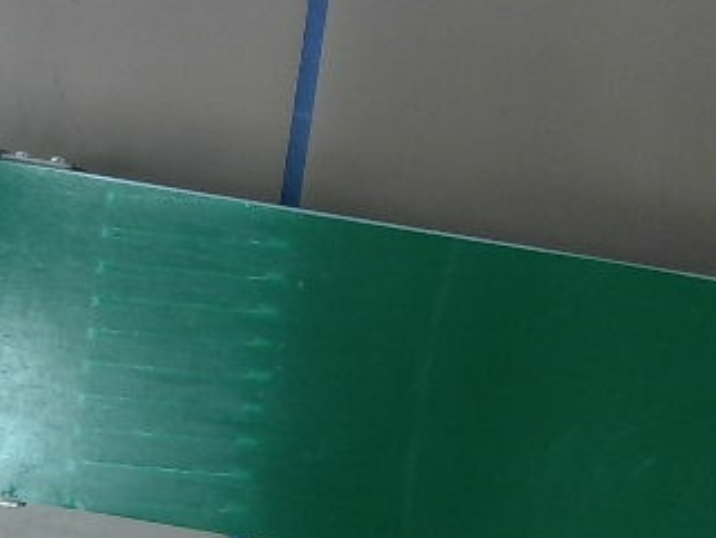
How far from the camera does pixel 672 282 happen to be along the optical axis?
1.515ft

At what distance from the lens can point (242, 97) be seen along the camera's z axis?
0.52 m

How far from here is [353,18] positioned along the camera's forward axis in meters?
0.53

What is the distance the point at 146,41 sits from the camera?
51.9 centimetres

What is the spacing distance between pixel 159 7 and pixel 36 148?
9.3 cm

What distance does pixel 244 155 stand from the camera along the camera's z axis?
0.52 m

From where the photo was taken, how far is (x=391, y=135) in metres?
0.53

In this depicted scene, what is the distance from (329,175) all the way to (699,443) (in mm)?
215

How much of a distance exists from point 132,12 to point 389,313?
0.20m

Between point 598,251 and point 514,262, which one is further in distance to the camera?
point 598,251

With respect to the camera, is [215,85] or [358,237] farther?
[215,85]

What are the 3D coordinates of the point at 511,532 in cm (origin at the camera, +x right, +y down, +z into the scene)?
(6.8, 11.6, 45.6)

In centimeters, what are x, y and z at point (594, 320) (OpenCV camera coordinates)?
(10.2, 2.3, 45.9)

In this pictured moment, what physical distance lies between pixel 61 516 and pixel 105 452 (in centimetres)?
9.4

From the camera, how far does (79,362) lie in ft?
1.46

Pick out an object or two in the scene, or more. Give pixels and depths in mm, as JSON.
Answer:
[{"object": "belt", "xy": [427, 411], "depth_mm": 454}]

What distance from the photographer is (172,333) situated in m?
0.45
